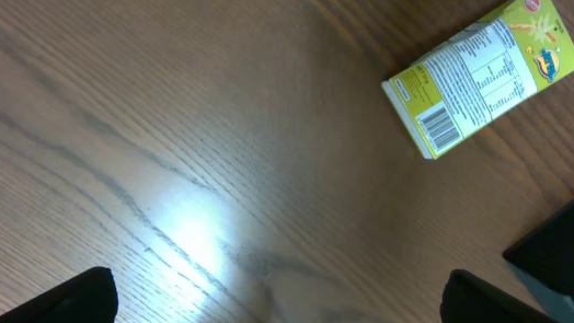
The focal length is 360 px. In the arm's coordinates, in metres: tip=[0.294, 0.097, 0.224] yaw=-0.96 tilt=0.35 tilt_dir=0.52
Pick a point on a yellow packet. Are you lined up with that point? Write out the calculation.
Yellow packet: pixel (511, 55)
Going straight down, the gripper lands at: (267, 169)
Error right in the image ≈ 0.197 m
Error up in the image ≈ 0.100 m
Image right, in the arm's axes = (cos(yaw), sin(yaw)) = (cos(-0.96), sin(-0.96)) = (0.574, -0.819)
Image up, in the arm's axes = (-sin(yaw), cos(yaw)) = (0.819, 0.574)
Move = error right · image right + error up · image up = 0.197 · (0.574, -0.819) + 0.100 · (0.819, 0.574) = (0.195, -0.104) m
New position = tip + move = (0.294, 0.097) + (0.195, -0.104) = (0.489, -0.007) m
Distance to move = √(0.195² + (-0.104)²) = 0.221 m
Lined up (within 0.02 m)? 0.221 ≥ 0.02, so no
